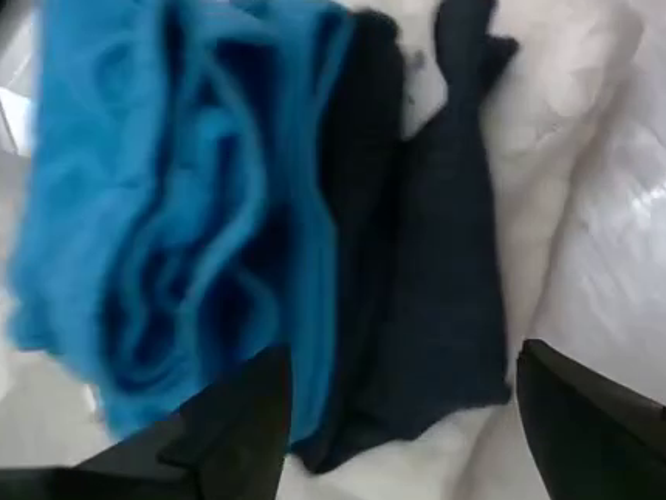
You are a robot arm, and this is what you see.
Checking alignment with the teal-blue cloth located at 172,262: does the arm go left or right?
left
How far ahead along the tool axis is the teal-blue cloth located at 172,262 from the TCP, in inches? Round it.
2
